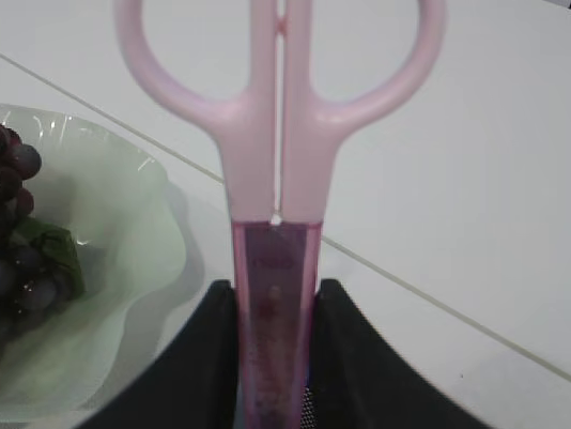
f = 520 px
est. distance the spot at pixel (x=335, y=292) to the spot at pixel (x=202, y=193) (mm): 266
est. distance the spot at pixel (x=388, y=58) to the spot at pixel (x=246, y=393) (mm): 472
est. distance the spot at pixel (x=106, y=351) to the spot at pixel (x=172, y=48) (mm): 357
the spot at pixel (x=388, y=58) depth (from camera) (mm): 533
closest between the spot at pixel (x=106, y=351) and the spot at pixel (x=172, y=48): spot at pixel (x=106, y=351)
the spot at pixel (x=252, y=420) z distance from camera (mm): 126
the spot at pixel (x=202, y=193) depth from viewpoint (mm): 366
the spot at pixel (x=335, y=292) depth estimate (mm): 111
